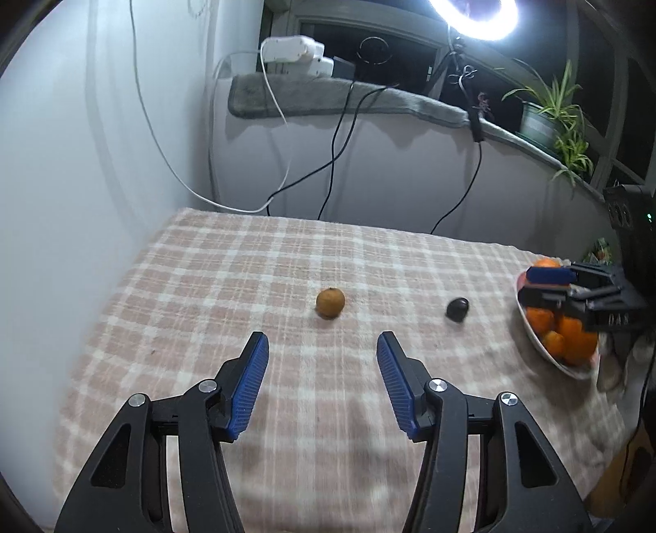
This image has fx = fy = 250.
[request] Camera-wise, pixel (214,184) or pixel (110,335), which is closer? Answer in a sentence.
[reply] It's pixel (110,335).
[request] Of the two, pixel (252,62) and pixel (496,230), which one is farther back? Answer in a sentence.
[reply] Pixel (496,230) lies farther out.
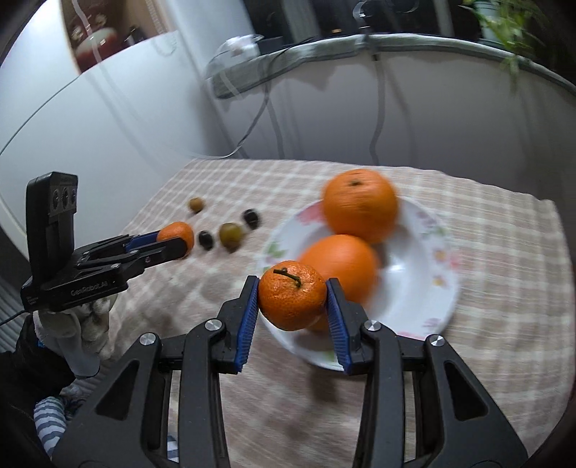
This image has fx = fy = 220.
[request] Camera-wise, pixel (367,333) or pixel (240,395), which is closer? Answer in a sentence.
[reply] It's pixel (367,333).
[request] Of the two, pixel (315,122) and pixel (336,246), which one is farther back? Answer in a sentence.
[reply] Pixel (315,122) lies farther out.
